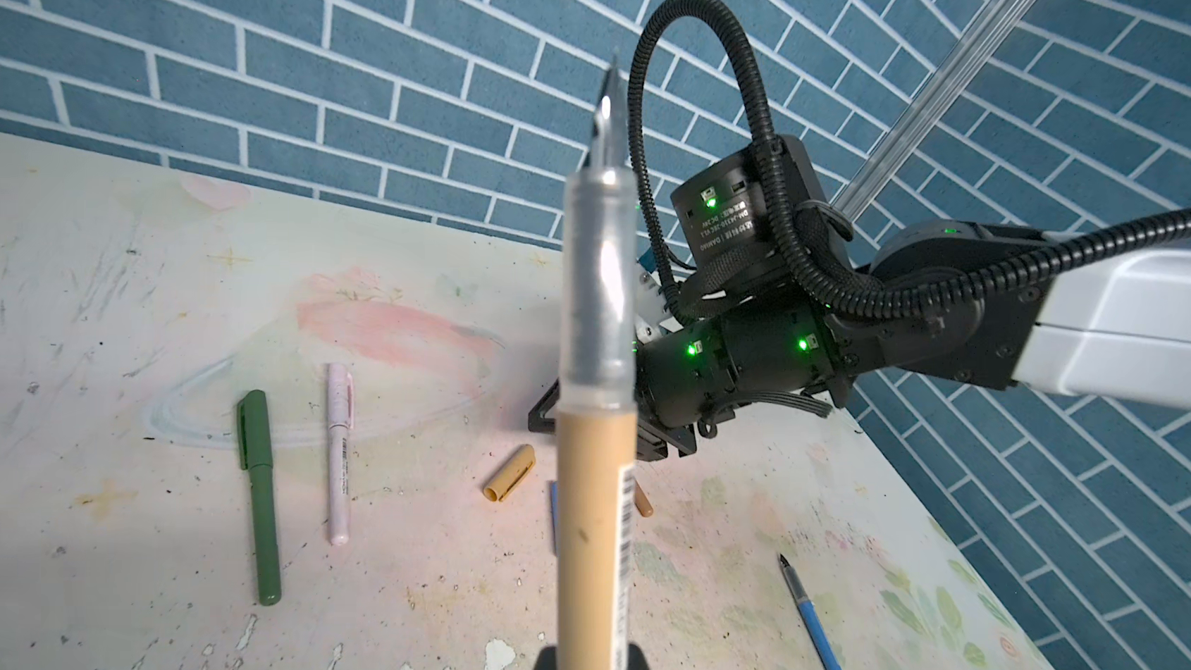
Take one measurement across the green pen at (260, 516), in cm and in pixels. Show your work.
True span: about 13.7 cm
Opposite edges: (250, 391), (268, 605)
Apparent span = sqrt((268 - 250)^2 + (605 - 391)^2) = 215 px
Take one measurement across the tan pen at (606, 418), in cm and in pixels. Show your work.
True span: about 1.1 cm
Opposite edges: (556, 418), (636, 418)
Apparent span = 636 - 556 = 80 px
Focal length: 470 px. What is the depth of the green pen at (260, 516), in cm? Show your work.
Distance = focal length * true span / apparent span = 470 * 13.7 / 215 = 29.9 cm
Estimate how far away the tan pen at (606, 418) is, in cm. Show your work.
Distance = focal length * true span / apparent span = 470 * 1.1 / 80 = 6.5 cm
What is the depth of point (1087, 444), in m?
0.56
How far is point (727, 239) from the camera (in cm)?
22.7
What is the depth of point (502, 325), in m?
0.50
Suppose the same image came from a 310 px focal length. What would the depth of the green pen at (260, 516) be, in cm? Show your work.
Distance = focal length * true span / apparent span = 310 * 13.7 / 215 = 19.8 cm
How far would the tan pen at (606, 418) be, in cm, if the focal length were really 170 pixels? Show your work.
Distance = focal length * true span / apparent span = 170 * 1.1 / 80 = 2.3 cm
